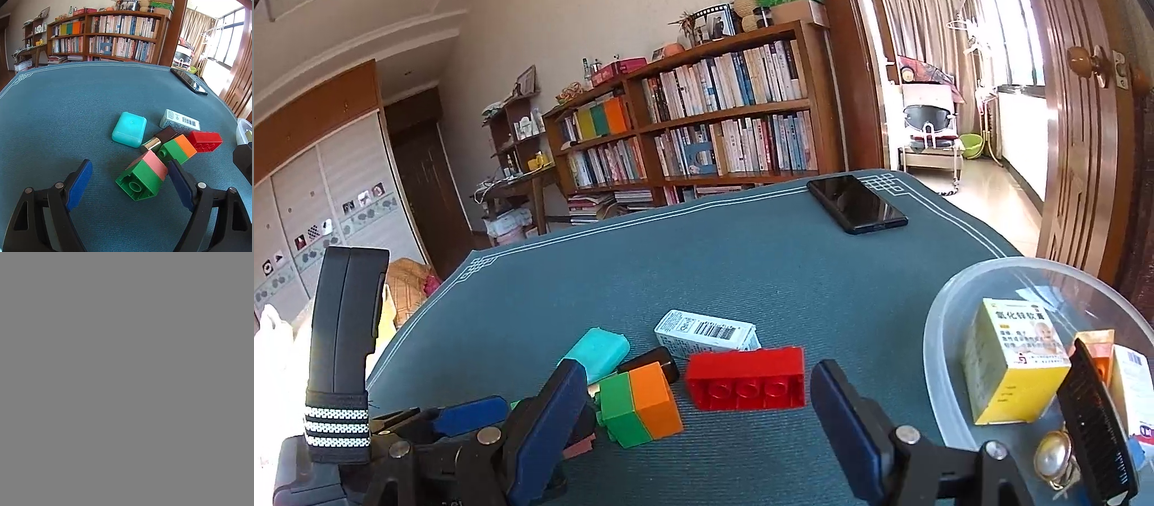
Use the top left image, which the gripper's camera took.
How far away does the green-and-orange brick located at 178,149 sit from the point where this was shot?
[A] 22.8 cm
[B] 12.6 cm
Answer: B
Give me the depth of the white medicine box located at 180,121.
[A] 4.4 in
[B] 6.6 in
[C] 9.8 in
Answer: B
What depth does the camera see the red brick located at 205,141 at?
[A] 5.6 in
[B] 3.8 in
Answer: A
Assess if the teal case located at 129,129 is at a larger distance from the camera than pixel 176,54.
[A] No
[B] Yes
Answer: A
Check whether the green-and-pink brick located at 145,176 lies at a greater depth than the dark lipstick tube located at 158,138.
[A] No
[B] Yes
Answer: A
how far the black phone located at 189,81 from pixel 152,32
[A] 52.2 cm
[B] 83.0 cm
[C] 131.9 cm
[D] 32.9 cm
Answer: B
